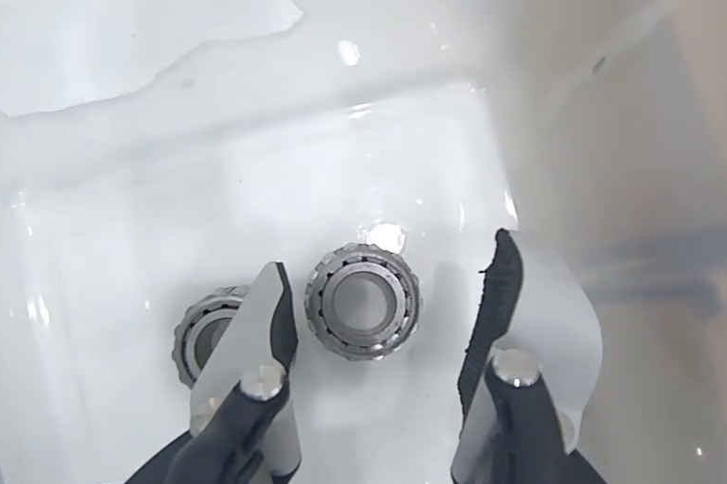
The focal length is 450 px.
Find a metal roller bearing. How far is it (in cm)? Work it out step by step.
Location: (362, 301)
Opposite edges: (308, 278), (415, 325)
Apparent size = √((415 − 308)² + (325 − 278)²) = 117 px
Physical size ≈ 3.6 cm
Distance from the camera = focal length × physical size ÷ apparent size = 450 × 3.6 ÷ 117 = 13.8 cm
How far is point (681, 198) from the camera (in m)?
0.087
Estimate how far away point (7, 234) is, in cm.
15.3
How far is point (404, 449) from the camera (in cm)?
15.4
